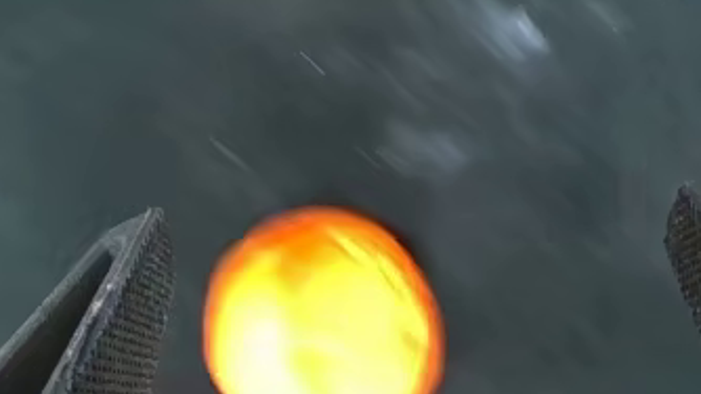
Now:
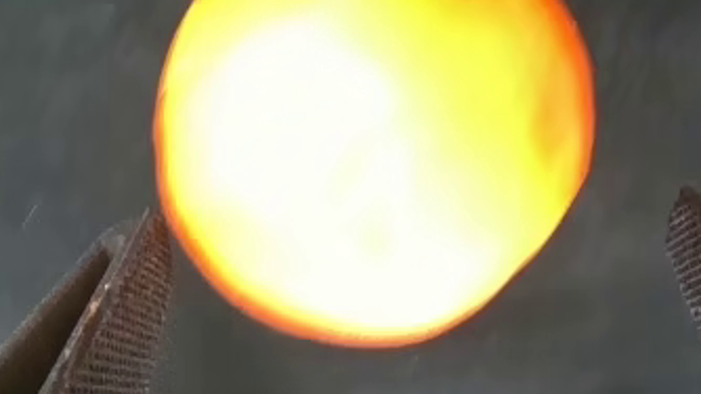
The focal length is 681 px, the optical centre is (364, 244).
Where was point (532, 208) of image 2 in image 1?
[393, 372]
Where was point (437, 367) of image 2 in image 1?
out of view
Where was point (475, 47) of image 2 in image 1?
[357, 298]
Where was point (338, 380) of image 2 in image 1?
out of view
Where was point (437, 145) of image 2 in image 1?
[341, 343]
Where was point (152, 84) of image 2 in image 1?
[189, 307]
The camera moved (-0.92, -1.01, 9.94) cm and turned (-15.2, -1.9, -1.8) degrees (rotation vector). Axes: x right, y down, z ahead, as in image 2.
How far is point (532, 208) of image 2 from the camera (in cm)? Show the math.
Same point in image 1: (393, 372)
Lens distortion: small
Without the rotation = (393, 372) rotated by (15.2, 1.9, 1.8) degrees = (414, 191)
Disparity in x = 414 - 532 = -118 px
Pixels from centre = 414 - 364 = 50 px
Depth = (focal length × move right - pixels from centre × move ahead) / disparity = (681 × (-0.92) - 50 × 9.94) / (-118) = (-626.52 - 497) / (-118) = -1123.52 / (-118) = 9.5 cm
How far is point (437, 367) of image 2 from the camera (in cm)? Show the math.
Same point in image 1: out of view, so can't triangulate
Depth ≈ 20.7 cm
